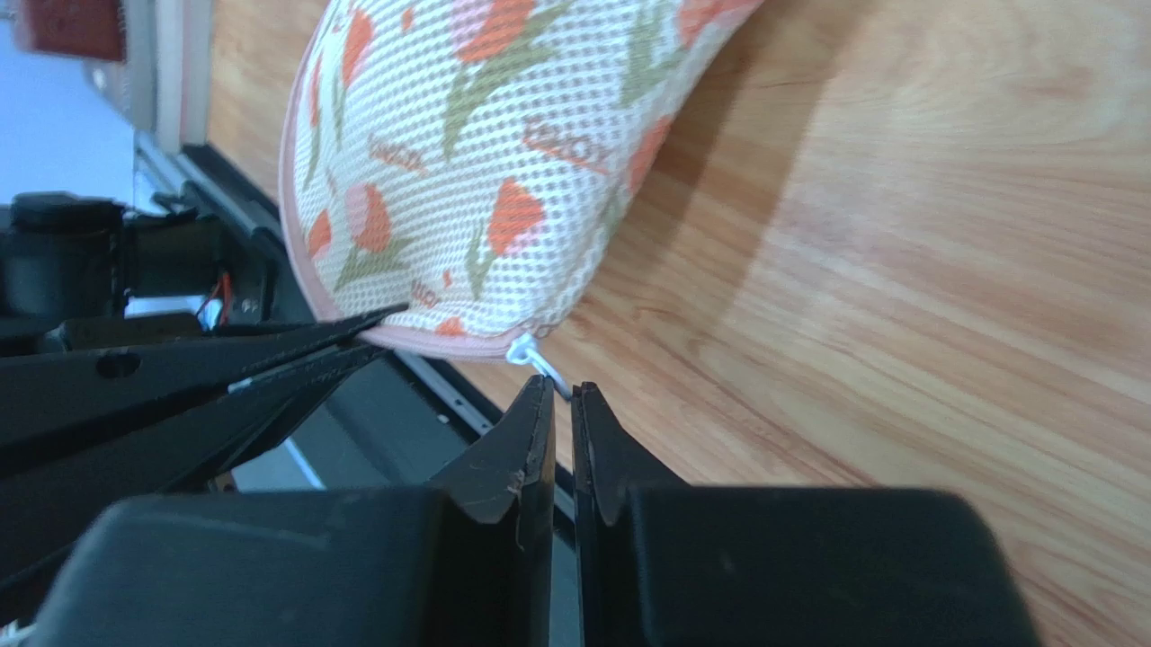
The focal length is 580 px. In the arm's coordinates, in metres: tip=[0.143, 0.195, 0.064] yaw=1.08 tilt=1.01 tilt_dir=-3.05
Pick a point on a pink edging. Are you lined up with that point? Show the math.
Pink edging: pixel (481, 349)
Where the gripper would land if it went straight down: (683, 360)
Gap right in the picture ≈ -0.026 m
Gap up in the picture ≈ 0.009 m
Picture right, in the arm's axes = (cos(yaw), sin(yaw)) = (cos(1.08), sin(1.08)) = (0.471, 0.882)
Picture up, in the arm's axes = (-sin(yaw), cos(yaw)) = (-0.882, 0.471)
Move = gap right × picture right + gap up × picture up = -0.026 × (0.471, 0.882) + 0.009 × (-0.882, 0.471) = (-0.020, -0.019) m
Target = tip + move = (0.143, 0.195) + (-0.020, -0.019) = (0.123, 0.176) m
Length of the move = √((-0.020)² + (-0.019)²) = 0.028 m
Lined up (within 0.02 m)? 0.028 ≥ 0.02, so no
